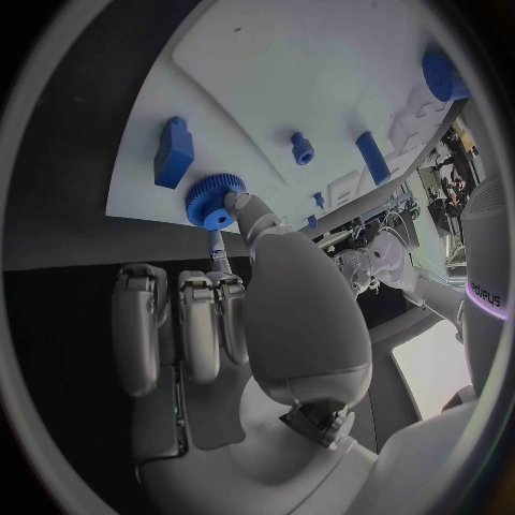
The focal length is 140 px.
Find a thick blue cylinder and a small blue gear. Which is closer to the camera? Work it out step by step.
Thick blue cylinder: pixel (370, 152), depth: about 8.2 cm
Small blue gear: pixel (204, 201), depth: about 11.1 cm
Comparison: 8.2 < 11.1
Answer: thick blue cylinder
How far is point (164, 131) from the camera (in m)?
0.056
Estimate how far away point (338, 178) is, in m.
0.180
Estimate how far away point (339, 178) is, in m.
0.181
